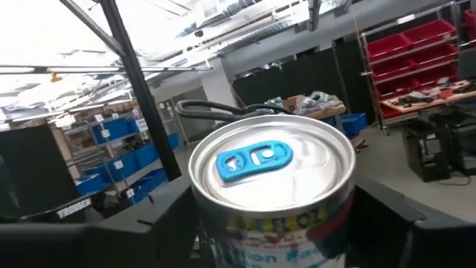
You point straight at the can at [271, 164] after moving 0.0 inches right and 0.8 inches up.
Seen from the camera, the can lies at a depth of 3.1 inches.
